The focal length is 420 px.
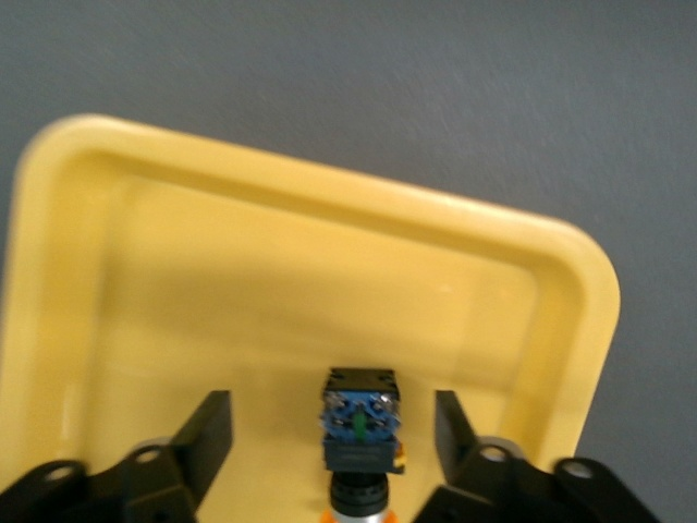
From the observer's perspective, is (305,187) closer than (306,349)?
Yes

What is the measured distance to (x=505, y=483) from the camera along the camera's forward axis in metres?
0.099

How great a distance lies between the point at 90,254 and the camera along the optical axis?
208mm

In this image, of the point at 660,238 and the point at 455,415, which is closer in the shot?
the point at 455,415

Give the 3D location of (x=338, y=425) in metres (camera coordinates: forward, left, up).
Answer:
(0.188, 0.006, -0.072)

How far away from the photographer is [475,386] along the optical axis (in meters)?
0.210

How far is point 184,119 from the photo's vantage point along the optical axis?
0.672ft

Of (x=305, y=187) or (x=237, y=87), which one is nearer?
(x=305, y=187)

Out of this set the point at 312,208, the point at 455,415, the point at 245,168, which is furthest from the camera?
the point at 312,208

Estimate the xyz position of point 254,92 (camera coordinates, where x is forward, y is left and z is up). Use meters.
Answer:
(0.201, 0.047, 0.082)

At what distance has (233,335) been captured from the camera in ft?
0.705

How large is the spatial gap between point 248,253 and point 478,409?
13.9 cm

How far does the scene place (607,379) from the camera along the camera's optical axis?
207mm

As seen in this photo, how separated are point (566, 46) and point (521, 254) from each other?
0.319 ft

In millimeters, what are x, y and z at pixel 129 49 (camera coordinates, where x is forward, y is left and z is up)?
(203, 108, 104)

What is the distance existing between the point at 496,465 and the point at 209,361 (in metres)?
0.157

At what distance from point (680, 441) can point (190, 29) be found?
314 millimetres

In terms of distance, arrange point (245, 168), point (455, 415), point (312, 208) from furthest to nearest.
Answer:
1. point (312, 208)
2. point (245, 168)
3. point (455, 415)

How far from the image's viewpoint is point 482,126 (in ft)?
0.644

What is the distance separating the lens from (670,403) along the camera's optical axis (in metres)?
0.207

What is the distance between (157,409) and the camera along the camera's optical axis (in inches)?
8.76

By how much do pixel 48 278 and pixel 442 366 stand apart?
0.627 ft

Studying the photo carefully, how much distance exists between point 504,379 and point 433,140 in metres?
0.122
